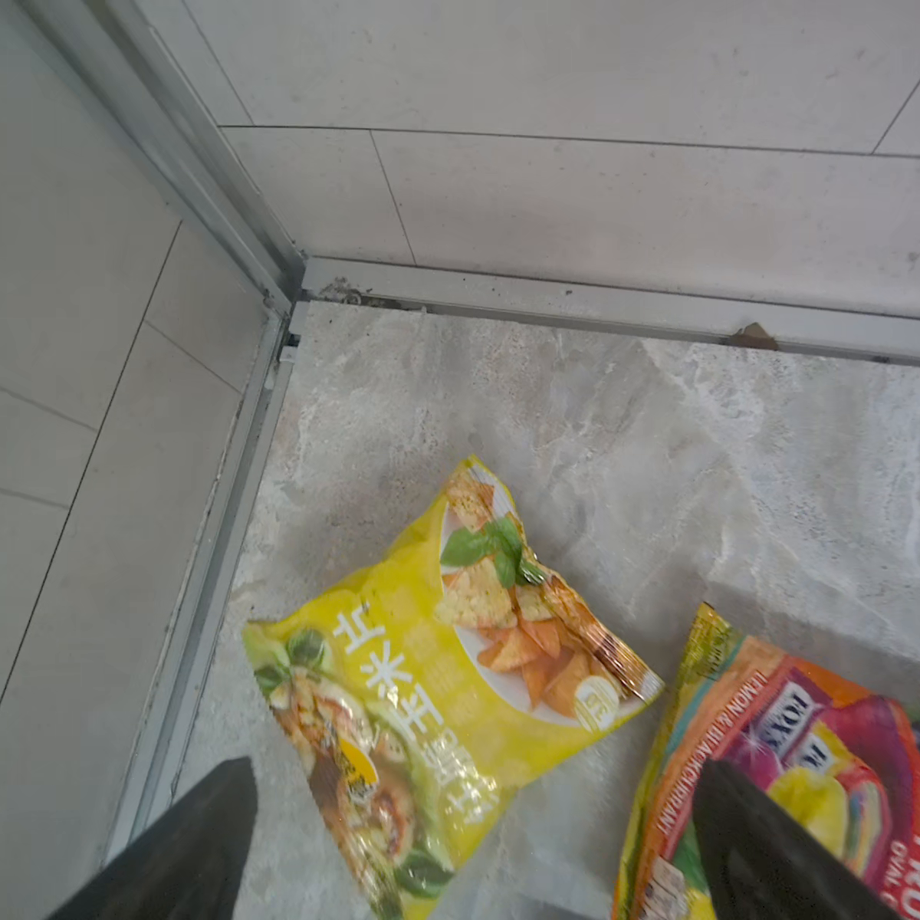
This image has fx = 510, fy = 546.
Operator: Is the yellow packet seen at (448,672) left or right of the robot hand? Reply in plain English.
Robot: The lateral correction needed for the yellow packet seen at (448,672) is to the left.
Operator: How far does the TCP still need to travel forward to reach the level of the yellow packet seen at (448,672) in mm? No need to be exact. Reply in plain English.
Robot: Only counting the approach direction, the yellow packet seen at (448,672) is forward of the fingertip plane by 79 millimeters.
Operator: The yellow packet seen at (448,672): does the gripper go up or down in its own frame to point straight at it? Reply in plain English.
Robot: In the gripper frame, pointing straight at the yellow packet seen at (448,672) requires the gripper to move down.
